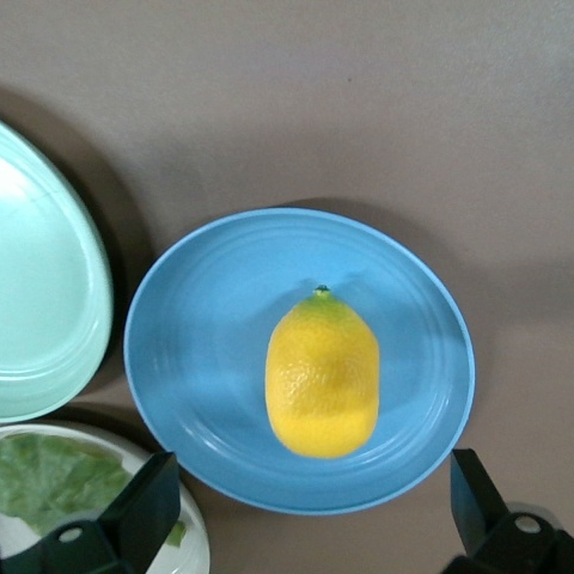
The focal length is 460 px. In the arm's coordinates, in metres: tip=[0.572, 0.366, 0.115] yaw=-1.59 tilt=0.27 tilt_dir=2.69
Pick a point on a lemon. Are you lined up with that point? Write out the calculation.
Lemon: pixel (323, 358)
Where the gripper would land: (336, 371)
Error right in the image ~ -0.006 m
Error up in the image ~ 0.006 m
Image right, in the arm's axes = (cos(yaw), sin(yaw)) = (cos(-1.59), sin(-1.59)) = (-0.019, -1.000)
Image up, in the arm's axes = (-sin(yaw), cos(yaw)) = (1.000, -0.019)
Move = error right * image right + error up * image up = -0.006 * (-0.019, -1.000) + 0.006 * (1.000, -0.019) = (0.006, 0.006) m
New position = tip + move = (0.572, 0.366) + (0.006, 0.006) = (0.578, 0.372) m
Distance to move = sqrt(0.006**2 + 0.006**2) = 0.008 m
Lined up (within 0.02 m)? 0.008 < 0.02, so yes
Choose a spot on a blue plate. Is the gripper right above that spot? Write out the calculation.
Blue plate: pixel (208, 305)
Where the gripper would land: (336, 371)
Error right in the image ~ -0.080 m
Error up in the image ~ 0.011 m
Image right, in the arm's axes = (cos(yaw), sin(yaw)) = (cos(-1.59), sin(-1.59)) = (-0.019, -1.000)
Image up, in the arm's axes = (-sin(yaw), cos(yaw)) = (1.000, -0.019)
Move = error right * image right + error up * image up = -0.080 * (-0.019, -1.000) + 0.011 * (1.000, -0.019) = (0.013, 0.080) m
New position = tip + move = (0.572, 0.366) + (0.013, 0.080) = (0.585, 0.446) m
Distance to move = sqrt(0.013**2 + 0.080**2) = 0.081 m
Lined up (within 0.02 m)? 0.081 >= 0.02, so no
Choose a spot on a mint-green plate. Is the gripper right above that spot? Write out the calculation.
Mint-green plate: pixel (36, 284)
Where the gripper would land: (336, 371)
Error right in the image ~ -0.186 m
Error up in the image ~ 0.021 m
Image right, in the arm's axes = (cos(yaw), sin(yaw)) = (cos(-1.59), sin(-1.59)) = (-0.019, -1.000)
Image up, in the arm's axes = (-sin(yaw), cos(yaw)) = (1.000, -0.019)
Move = error right * image right + error up * image up = -0.186 * (-0.019, -1.000) + 0.021 * (1.000, -0.019) = (0.025, 0.186) m
New position = tip + move = (0.572, 0.366) + (0.025, 0.186) = (0.597, 0.552) m
Distance to move = sqrt(0.025**2 + 0.186**2) = 0.188 m
Lined up (within 0.02 m)? 0.188 >= 0.02, so no
